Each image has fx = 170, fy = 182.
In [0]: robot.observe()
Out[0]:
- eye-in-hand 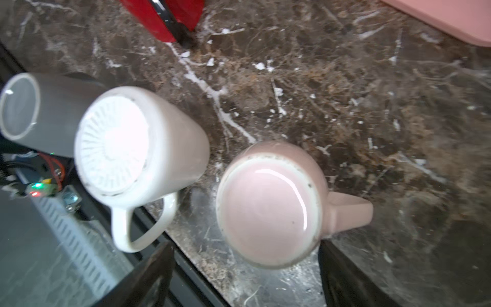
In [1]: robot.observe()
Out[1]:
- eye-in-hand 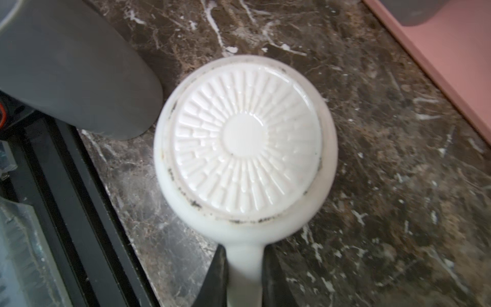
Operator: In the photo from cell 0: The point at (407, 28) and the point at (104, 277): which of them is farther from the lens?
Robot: Farther: the point at (104, 277)
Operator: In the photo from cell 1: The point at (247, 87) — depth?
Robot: It's roughly 8.5 cm from the lens.
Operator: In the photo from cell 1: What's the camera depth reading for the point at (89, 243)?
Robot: The camera is 15.6 cm from the point at (89, 243).
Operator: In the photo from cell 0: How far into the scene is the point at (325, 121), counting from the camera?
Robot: That's 17.6 cm.
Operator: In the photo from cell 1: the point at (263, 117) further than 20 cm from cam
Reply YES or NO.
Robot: NO
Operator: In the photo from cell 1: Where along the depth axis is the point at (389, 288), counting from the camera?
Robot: 14.6 cm from the camera.
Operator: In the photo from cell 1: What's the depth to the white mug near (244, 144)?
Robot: Roughly 8.0 cm from the viewpoint.
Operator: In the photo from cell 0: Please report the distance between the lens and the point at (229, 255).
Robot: It's about 19.1 cm away.
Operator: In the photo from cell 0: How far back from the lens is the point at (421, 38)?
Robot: The depth is 16.0 cm.
